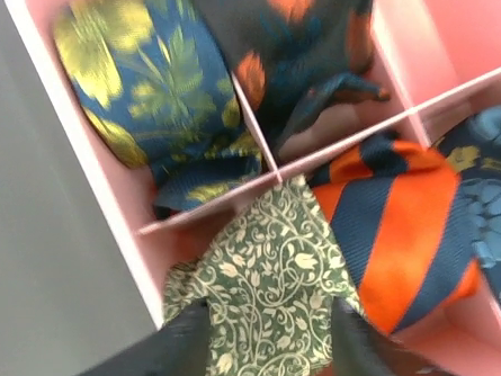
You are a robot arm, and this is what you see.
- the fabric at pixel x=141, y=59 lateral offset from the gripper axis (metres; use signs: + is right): -0.047
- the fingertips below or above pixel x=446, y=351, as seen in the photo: above
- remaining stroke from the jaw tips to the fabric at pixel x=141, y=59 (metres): 0.075
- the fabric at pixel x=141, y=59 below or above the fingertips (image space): above
